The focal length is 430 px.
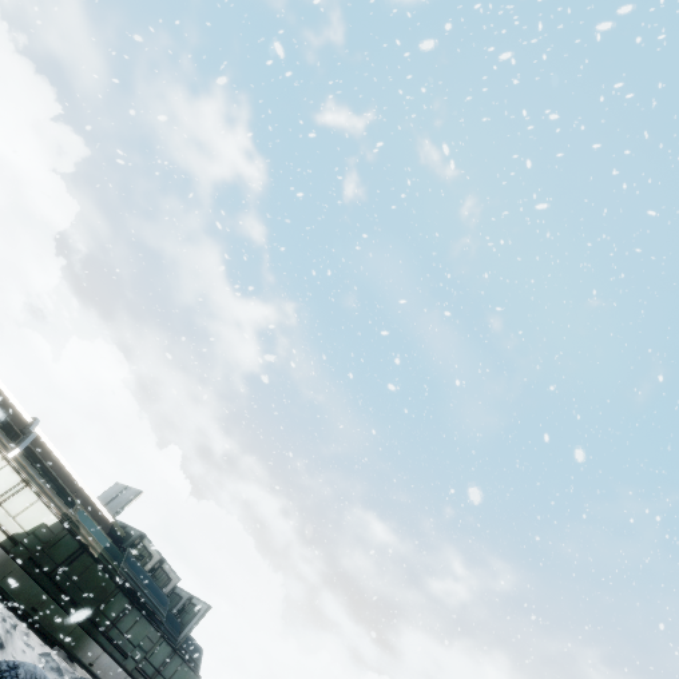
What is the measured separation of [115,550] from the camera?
19.5 metres

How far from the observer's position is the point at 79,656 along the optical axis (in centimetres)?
1723

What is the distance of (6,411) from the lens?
18184mm

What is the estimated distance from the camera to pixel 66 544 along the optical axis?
17.2m

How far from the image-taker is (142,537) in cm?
2129

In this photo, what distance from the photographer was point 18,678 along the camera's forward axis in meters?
4.28

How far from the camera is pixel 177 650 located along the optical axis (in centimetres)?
2008

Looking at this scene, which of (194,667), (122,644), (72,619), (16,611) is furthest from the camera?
(194,667)

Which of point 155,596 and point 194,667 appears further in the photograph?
point 194,667

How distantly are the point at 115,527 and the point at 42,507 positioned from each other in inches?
220

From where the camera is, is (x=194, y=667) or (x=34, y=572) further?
(x=194, y=667)

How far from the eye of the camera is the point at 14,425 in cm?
1735

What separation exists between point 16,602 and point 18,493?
393cm

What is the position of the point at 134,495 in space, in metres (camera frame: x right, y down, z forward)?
(-11.75, 9.17, 25.10)

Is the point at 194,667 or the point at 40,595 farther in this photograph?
the point at 194,667

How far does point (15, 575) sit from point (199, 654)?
35.1 feet

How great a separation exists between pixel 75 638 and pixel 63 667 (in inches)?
53.7

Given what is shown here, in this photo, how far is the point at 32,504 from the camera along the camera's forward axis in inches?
653

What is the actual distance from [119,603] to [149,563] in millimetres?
2933

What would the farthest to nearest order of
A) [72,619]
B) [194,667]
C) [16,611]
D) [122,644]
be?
[194,667]
[122,644]
[72,619]
[16,611]

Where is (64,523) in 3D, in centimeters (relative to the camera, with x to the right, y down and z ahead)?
(-1077, 738, 1726)

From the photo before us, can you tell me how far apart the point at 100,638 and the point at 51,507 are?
6.11 meters

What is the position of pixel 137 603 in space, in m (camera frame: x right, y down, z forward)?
(-9.02, 11.99, 19.24)
